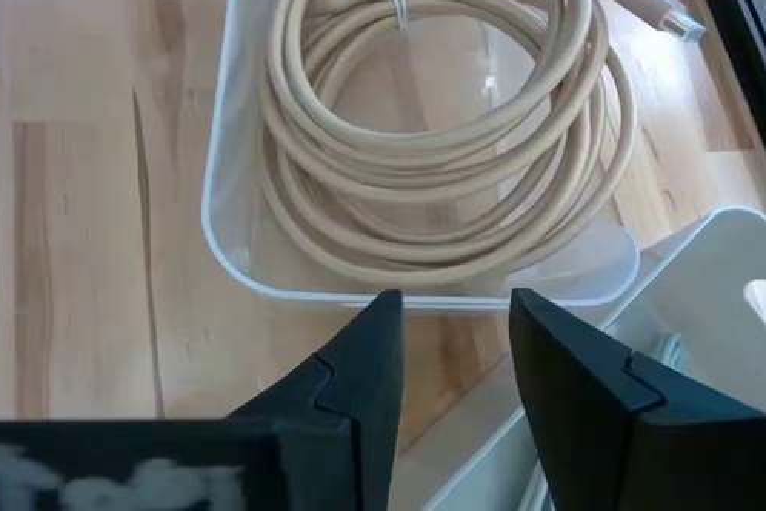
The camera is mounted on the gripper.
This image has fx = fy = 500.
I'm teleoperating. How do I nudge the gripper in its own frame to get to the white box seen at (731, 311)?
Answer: 12.7 cm right; 5.5 cm down; 9.9 cm forward
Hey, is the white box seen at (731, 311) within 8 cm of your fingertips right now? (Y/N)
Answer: N
